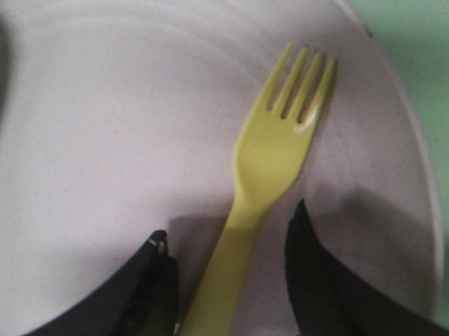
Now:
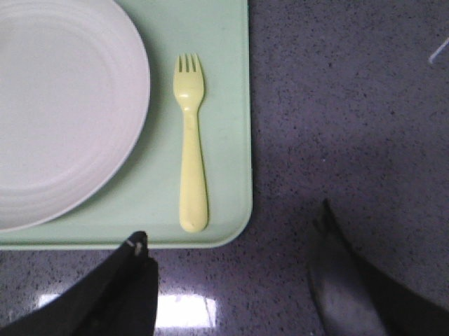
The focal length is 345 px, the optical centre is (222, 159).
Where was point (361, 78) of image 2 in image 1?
out of view
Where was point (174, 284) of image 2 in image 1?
out of view
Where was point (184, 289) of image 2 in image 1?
out of view
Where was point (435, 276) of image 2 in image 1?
out of view
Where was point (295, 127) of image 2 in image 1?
out of view
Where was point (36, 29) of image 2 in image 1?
[104, 41]
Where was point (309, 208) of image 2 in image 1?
out of view
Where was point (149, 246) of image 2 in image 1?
on the gripper
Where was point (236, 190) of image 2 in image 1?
out of view
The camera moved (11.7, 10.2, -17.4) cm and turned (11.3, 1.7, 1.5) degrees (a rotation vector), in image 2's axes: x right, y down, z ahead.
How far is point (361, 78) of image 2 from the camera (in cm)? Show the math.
Match in image 1: out of view, so can't triangulate
Depth by eye ≈ 30.2 cm
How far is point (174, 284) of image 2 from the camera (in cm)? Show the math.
Match in image 1: out of view, so can't triangulate
Depth by eye ≈ 26.8 cm
